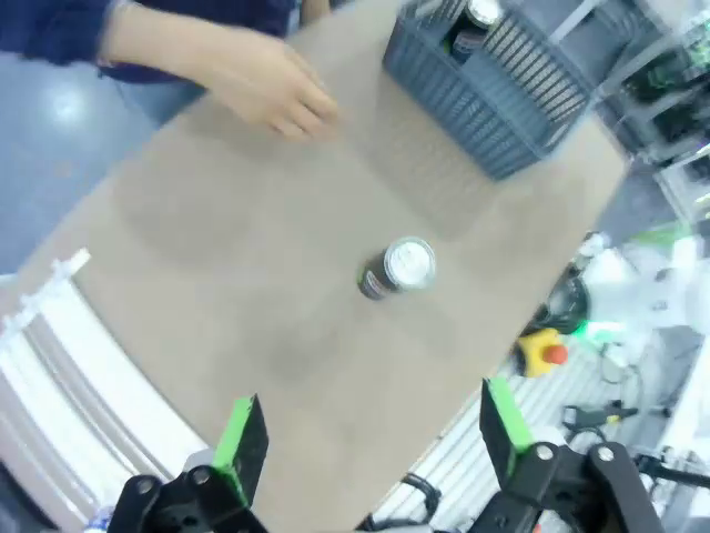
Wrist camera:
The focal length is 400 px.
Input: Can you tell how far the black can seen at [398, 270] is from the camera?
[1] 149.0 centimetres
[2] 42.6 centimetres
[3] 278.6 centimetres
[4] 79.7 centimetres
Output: 2
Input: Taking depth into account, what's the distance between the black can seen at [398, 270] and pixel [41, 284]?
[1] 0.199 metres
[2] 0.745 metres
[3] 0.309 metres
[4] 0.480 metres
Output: 4
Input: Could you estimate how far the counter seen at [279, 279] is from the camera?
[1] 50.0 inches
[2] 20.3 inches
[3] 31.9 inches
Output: 2
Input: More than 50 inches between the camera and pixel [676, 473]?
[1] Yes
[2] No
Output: 2
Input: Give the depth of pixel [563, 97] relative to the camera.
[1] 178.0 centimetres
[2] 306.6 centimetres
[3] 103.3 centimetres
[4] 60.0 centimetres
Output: 4
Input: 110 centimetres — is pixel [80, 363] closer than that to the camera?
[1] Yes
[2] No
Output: 1
